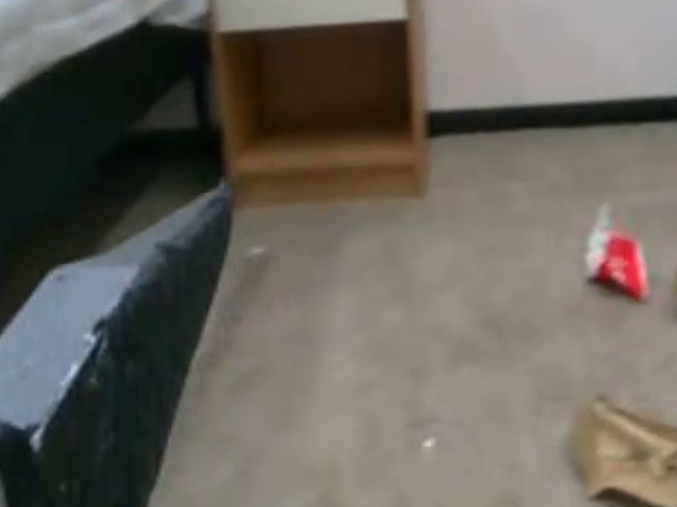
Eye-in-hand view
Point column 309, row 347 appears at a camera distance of 1099 mm.
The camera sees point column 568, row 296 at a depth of 1105 mm.
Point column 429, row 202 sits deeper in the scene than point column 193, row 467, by 535 mm.
